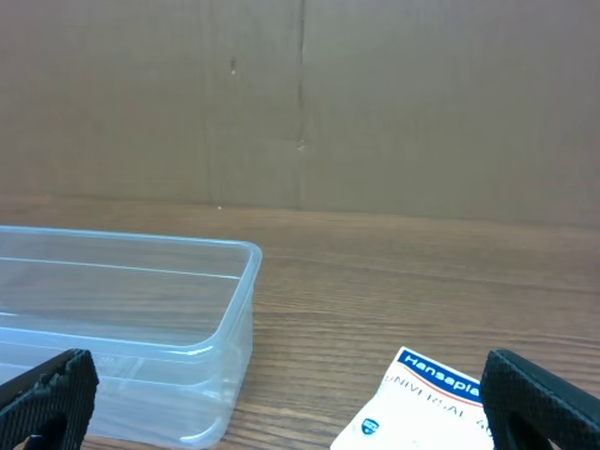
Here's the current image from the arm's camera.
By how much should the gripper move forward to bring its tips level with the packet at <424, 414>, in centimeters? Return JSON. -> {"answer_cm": 10.8}
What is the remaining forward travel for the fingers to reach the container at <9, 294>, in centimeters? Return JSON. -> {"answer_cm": 26.6}
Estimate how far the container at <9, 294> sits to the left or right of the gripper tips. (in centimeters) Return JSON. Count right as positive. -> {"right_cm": -27.8}
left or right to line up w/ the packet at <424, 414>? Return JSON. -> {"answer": "right"}
